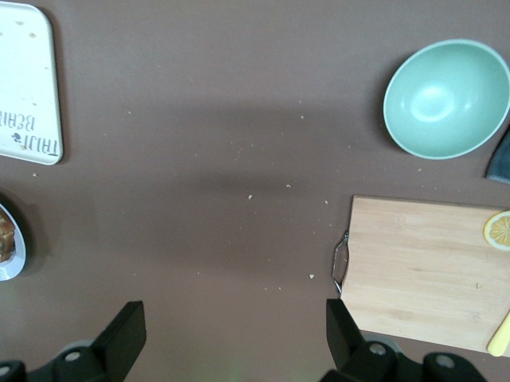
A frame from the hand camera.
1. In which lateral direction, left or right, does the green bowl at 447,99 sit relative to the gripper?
For the green bowl at 447,99, it's right.
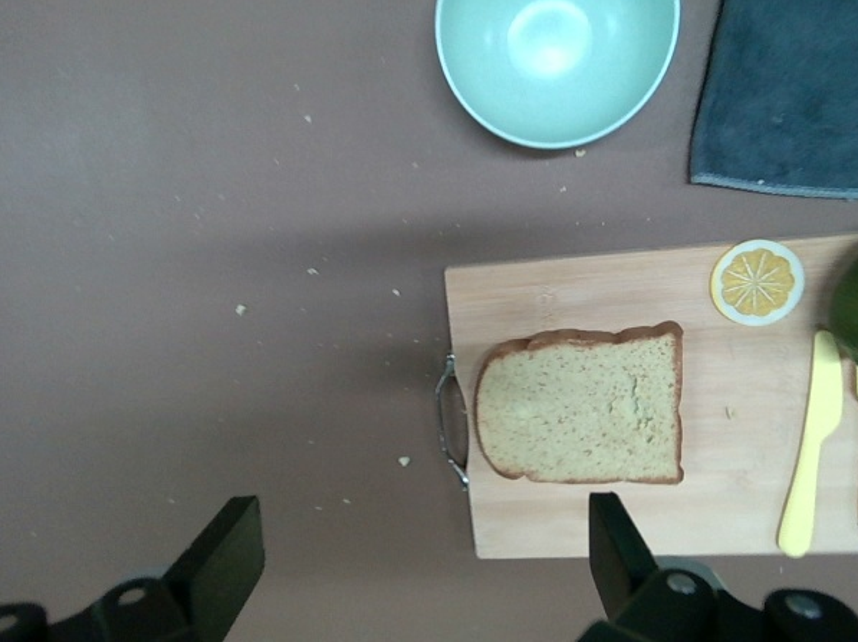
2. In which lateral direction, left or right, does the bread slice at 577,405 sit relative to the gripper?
For the bread slice at 577,405, it's right.
